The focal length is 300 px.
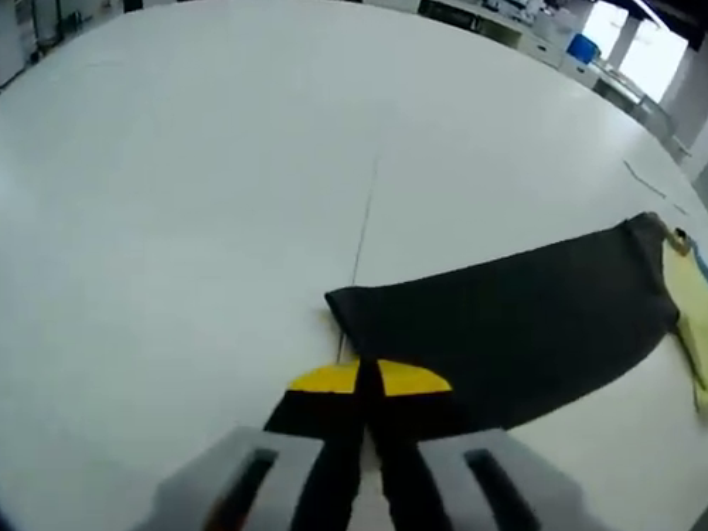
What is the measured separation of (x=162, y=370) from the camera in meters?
0.114

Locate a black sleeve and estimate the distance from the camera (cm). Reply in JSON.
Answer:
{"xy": [510, 329], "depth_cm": 14.9}

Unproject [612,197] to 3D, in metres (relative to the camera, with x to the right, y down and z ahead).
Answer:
(0.324, -0.076, 0.263)

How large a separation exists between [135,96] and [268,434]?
1.202 ft

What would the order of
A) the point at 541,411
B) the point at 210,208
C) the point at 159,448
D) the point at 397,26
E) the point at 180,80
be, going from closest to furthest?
the point at 159,448 → the point at 541,411 → the point at 210,208 → the point at 180,80 → the point at 397,26

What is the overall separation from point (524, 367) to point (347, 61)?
1.258ft

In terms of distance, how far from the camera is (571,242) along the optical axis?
19.7 centimetres

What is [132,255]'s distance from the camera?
14.1cm

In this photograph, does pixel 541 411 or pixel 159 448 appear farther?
pixel 541 411

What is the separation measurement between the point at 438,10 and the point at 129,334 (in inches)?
134.81

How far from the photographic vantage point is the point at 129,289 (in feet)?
0.429

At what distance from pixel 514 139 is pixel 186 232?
1.074ft

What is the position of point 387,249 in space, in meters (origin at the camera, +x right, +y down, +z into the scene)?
(0.019, -0.009, 0.170)

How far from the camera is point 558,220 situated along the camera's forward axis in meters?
0.214

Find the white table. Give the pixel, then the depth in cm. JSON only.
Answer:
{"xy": [155, 159], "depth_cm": 18.4}

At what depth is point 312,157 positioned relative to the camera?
20.4 centimetres

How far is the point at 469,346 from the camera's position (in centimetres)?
14.2

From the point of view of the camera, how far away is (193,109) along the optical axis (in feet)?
0.734

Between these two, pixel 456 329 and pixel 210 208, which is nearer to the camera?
pixel 456 329
